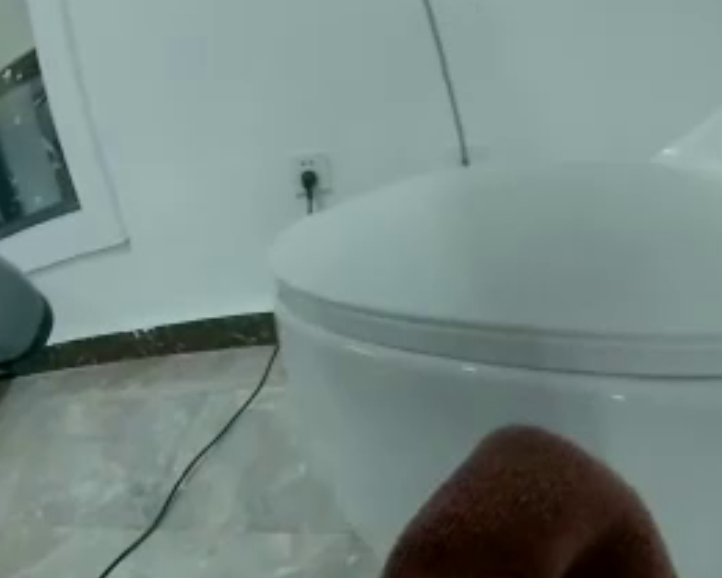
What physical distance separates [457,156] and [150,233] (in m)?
0.779

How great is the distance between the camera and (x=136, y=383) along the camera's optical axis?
3.603ft

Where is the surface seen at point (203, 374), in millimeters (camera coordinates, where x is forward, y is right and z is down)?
(1061, -412, 205)

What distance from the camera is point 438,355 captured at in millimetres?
183

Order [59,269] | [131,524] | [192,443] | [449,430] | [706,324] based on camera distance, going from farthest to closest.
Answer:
[59,269] → [192,443] → [131,524] → [449,430] → [706,324]

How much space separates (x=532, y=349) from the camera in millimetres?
160

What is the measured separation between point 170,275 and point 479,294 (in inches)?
43.43

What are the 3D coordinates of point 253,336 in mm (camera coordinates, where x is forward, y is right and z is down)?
(1143, -293, 119)

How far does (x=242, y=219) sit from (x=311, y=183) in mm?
198

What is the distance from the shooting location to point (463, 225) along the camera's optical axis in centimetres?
26.3

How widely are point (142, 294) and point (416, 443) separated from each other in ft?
3.774

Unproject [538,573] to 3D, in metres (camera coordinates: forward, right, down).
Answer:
(0.070, 0.038, 0.060)

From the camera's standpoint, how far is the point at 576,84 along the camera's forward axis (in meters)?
0.815

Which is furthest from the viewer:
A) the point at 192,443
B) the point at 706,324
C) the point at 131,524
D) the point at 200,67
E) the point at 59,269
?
the point at 59,269

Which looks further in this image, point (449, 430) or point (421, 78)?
point (421, 78)

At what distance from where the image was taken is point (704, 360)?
134 mm

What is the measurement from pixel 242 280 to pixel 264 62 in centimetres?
51.3

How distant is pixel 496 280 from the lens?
0.191m

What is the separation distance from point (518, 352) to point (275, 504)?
0.592m

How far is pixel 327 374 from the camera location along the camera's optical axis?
233mm

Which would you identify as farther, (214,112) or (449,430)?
(214,112)

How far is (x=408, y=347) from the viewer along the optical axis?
190 mm

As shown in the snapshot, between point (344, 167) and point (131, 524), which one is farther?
point (344, 167)
